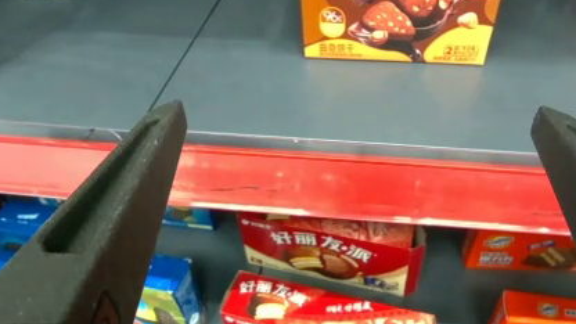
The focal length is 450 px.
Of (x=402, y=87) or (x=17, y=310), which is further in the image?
(x=402, y=87)

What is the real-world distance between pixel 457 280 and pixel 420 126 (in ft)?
1.425

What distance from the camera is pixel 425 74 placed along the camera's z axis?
32.0 centimetres

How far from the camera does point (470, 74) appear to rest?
317mm

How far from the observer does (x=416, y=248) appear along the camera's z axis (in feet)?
1.852

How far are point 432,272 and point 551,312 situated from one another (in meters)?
0.172

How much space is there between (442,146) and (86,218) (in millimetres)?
222

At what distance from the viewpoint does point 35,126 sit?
30.9 cm

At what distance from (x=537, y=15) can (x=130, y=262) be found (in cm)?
40.2

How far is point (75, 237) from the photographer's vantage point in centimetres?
8.5

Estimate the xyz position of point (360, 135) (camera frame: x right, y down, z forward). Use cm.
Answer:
(4.6, -1.7, 27.8)

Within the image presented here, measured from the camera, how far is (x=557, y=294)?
0.609m

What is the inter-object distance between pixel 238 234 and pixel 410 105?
0.470 m

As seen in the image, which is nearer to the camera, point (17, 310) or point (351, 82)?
point (17, 310)

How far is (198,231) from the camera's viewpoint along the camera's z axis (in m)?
0.722

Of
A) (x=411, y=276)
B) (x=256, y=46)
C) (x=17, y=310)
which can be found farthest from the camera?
(x=411, y=276)

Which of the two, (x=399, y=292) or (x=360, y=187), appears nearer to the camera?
(x=360, y=187)

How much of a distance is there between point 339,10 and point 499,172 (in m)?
0.148

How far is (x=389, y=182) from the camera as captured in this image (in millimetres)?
269

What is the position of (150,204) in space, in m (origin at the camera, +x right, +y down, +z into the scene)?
(-0.029, 0.009, 0.101)

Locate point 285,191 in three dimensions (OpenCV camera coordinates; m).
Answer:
(0.000, 0.018, 0.284)

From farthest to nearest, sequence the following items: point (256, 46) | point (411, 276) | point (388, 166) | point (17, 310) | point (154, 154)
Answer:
point (411, 276) > point (256, 46) > point (388, 166) > point (154, 154) > point (17, 310)

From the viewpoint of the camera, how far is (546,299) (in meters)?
0.519
